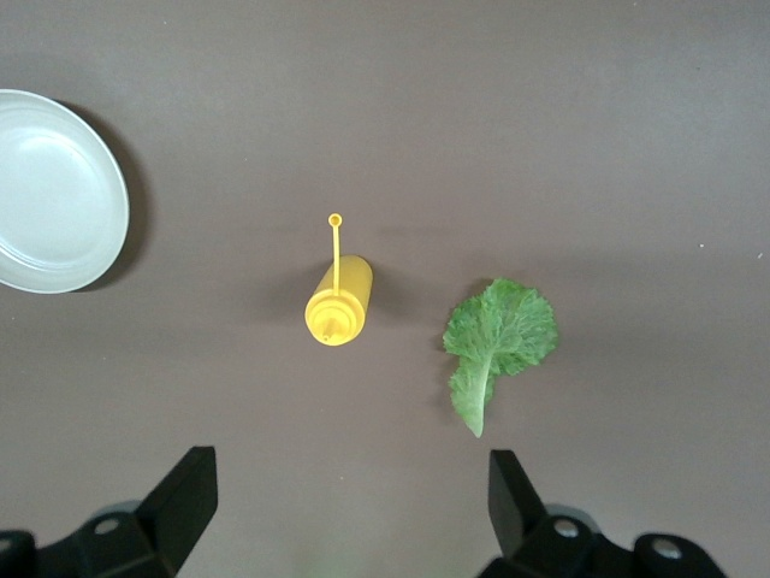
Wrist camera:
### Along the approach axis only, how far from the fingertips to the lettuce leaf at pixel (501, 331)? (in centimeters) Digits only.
33.4

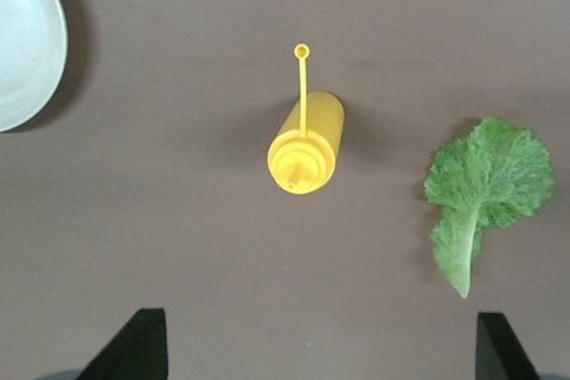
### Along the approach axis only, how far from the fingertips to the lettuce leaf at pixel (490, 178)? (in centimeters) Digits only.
33.5

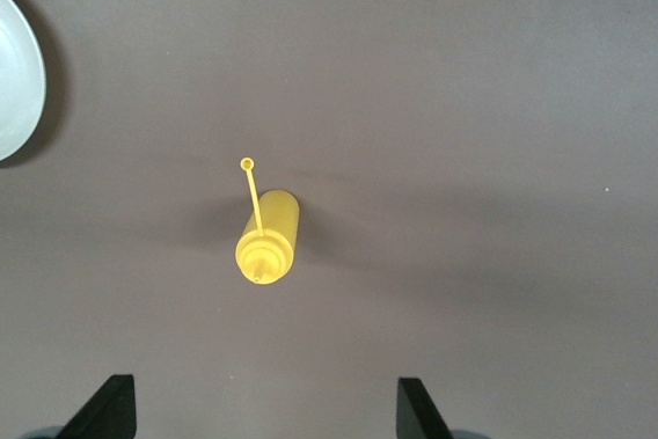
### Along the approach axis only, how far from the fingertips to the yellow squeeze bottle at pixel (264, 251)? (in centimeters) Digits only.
19.5

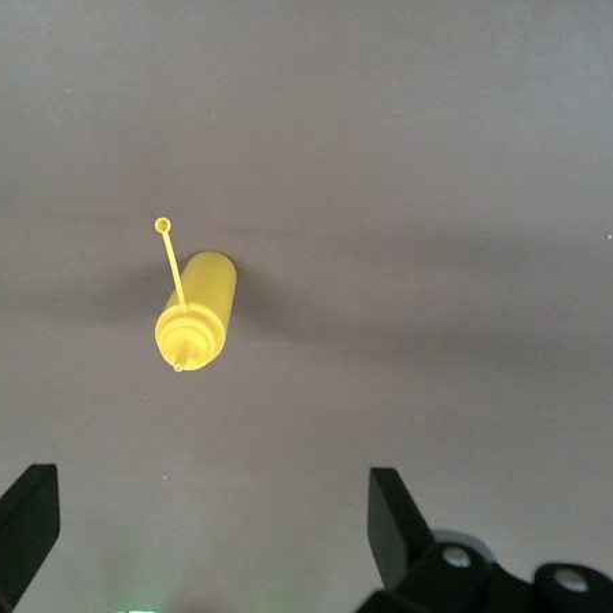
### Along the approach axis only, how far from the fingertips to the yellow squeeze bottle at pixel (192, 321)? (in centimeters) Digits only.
18.5

